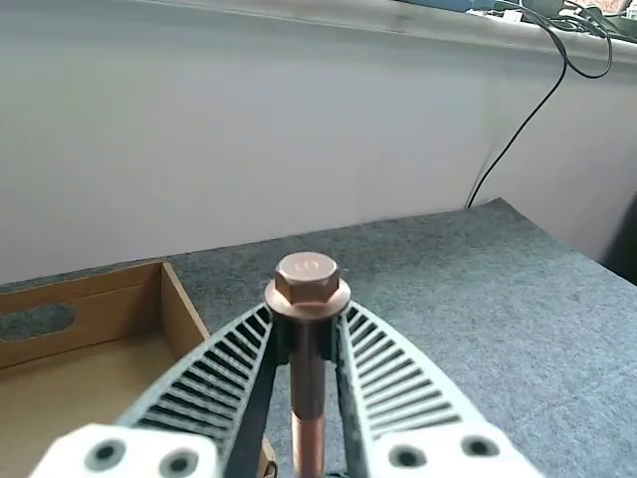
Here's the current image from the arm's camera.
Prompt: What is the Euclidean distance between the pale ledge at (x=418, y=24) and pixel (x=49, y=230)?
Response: about 41.0 cm

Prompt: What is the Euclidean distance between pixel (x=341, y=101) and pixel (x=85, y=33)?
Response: about 25.7 cm

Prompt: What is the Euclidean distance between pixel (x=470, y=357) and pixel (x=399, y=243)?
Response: about 19.3 cm

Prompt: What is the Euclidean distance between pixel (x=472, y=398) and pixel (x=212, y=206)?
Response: about 30.8 cm

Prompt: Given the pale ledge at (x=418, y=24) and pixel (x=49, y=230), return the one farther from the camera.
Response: the pale ledge at (x=418, y=24)

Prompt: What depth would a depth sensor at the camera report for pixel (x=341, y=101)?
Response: about 49.5 cm

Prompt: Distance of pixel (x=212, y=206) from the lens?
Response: about 47.7 cm

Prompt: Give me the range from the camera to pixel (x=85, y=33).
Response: about 33.7 cm

